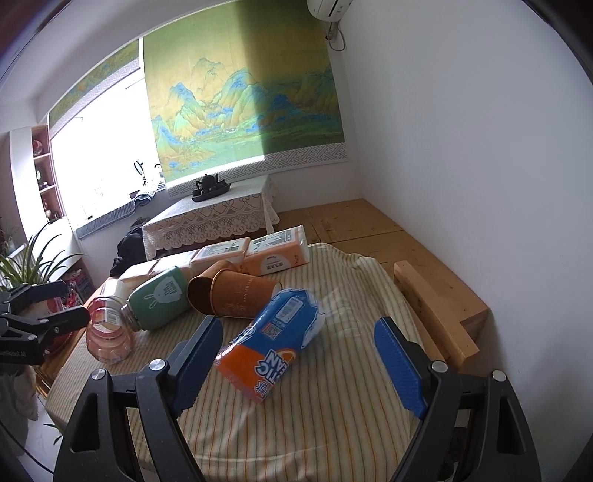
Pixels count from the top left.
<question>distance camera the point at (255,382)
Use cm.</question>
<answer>It's 17.4 centimeters away.</answer>
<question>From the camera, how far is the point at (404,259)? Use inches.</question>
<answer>It's about 36.5 inches away.</answer>
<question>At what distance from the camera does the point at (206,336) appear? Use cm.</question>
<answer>Around 9.2 centimeters.</answer>
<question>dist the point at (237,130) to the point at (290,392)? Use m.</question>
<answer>Around 1.690 meters, point to point.</answer>
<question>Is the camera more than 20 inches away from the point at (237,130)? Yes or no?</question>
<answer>yes</answer>
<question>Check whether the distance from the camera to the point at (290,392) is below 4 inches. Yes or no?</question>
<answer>no</answer>
